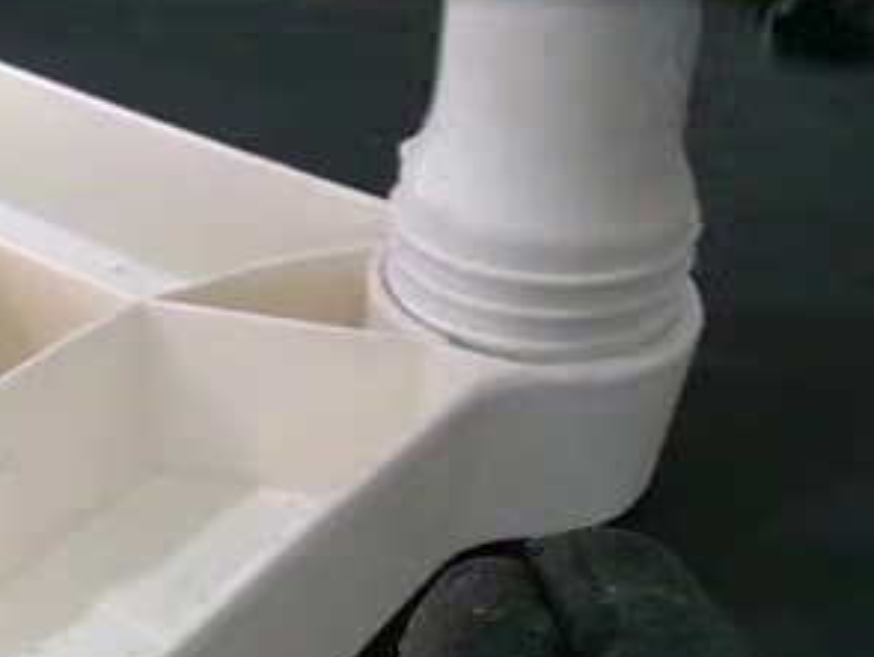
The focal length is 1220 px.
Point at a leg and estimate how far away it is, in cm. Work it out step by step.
Location: (545, 283)
Edge pixels: (399, 173), (691, 173)
Size in pixels = 691 - 399 = 292 px
True size ≈ 4.6 cm
Depth = focal length × true size / size in pixels = 1220 × 4.6 / 292 = 19.2 cm
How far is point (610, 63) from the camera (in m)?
0.17
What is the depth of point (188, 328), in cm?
19.7
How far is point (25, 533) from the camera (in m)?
0.19
